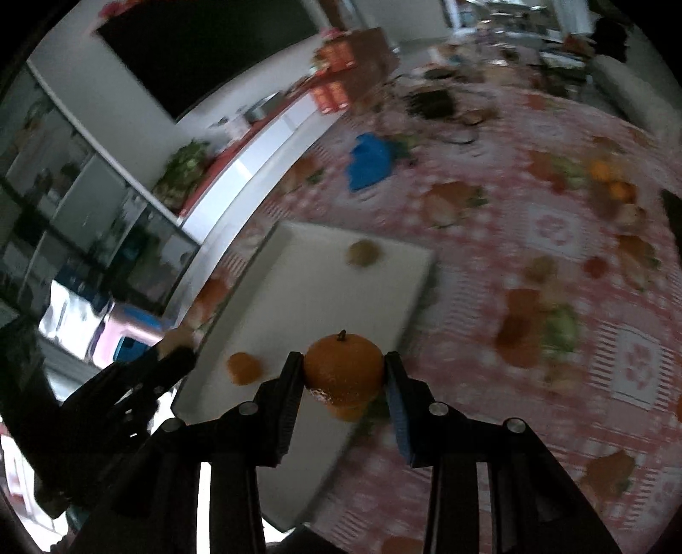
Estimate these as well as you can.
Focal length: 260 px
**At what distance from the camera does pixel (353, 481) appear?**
181 mm.

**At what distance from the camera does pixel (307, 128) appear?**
1758 mm.

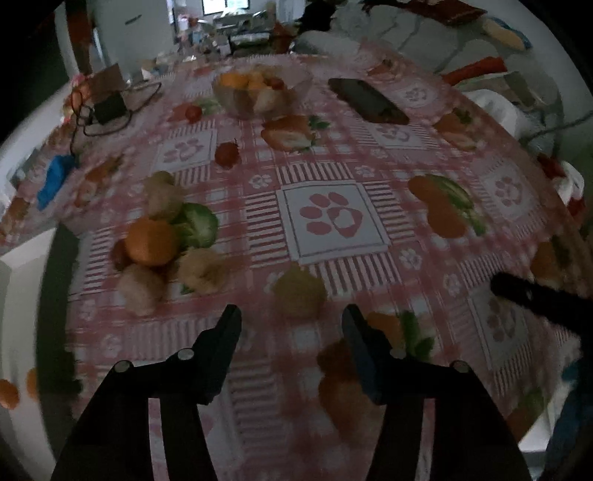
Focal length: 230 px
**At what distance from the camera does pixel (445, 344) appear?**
119 mm.

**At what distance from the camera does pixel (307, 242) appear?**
154 mm.

